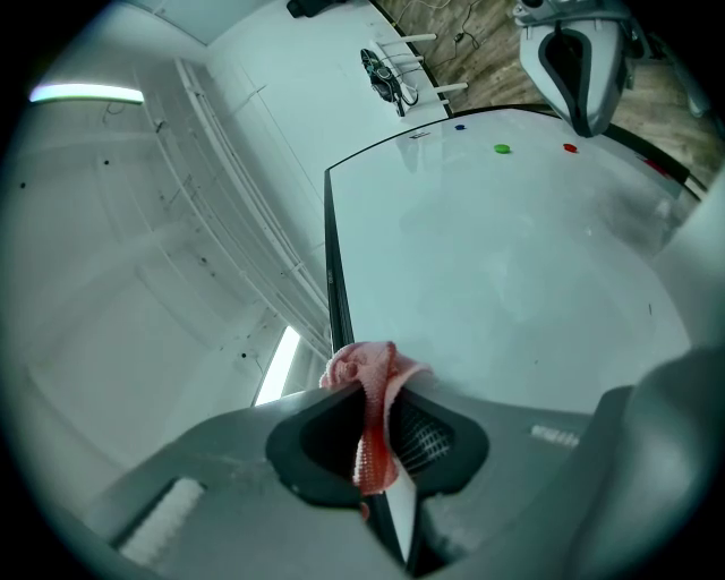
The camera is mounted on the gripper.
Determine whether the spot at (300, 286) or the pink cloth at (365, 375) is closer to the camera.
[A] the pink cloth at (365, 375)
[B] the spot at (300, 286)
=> A
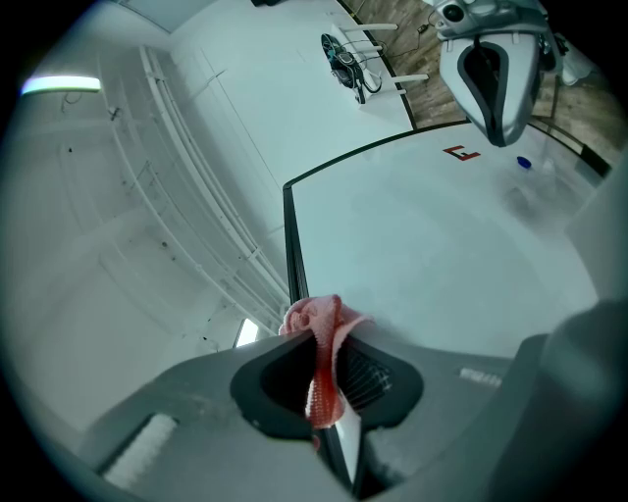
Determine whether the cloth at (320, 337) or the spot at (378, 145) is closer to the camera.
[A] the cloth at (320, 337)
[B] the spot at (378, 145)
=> A
